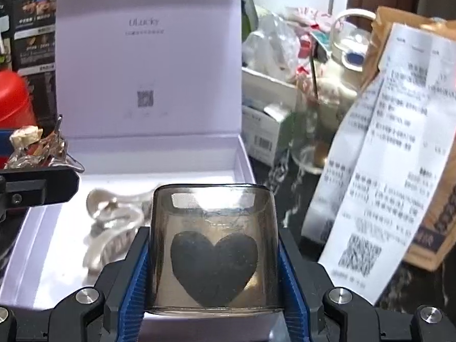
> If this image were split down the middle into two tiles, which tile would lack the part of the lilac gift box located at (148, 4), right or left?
Right.
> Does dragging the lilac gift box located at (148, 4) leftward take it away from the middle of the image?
Yes.
